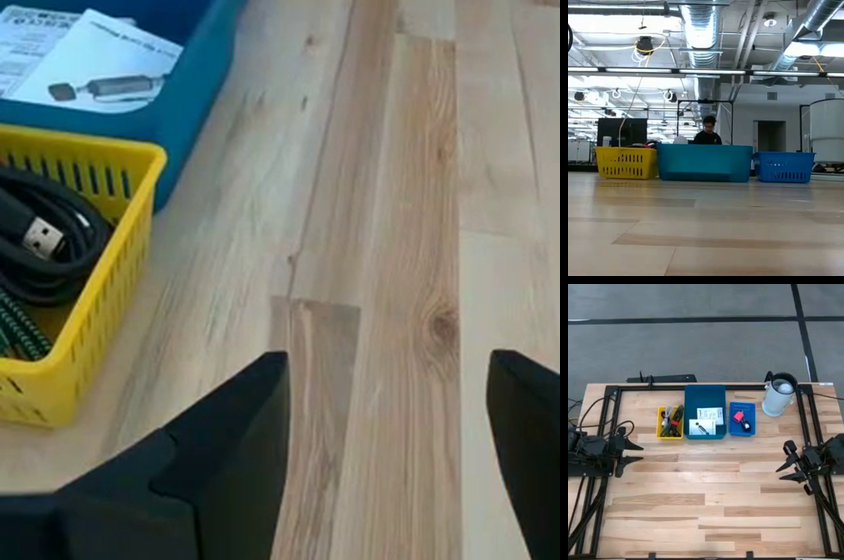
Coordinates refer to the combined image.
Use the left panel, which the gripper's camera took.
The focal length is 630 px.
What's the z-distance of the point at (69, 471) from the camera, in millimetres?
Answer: 230 mm
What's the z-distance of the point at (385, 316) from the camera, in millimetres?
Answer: 277 mm
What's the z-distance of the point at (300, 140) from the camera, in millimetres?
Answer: 362 mm
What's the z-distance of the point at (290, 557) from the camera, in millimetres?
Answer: 210 mm
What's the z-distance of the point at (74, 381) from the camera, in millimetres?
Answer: 226 mm
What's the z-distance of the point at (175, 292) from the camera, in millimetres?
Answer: 286 mm
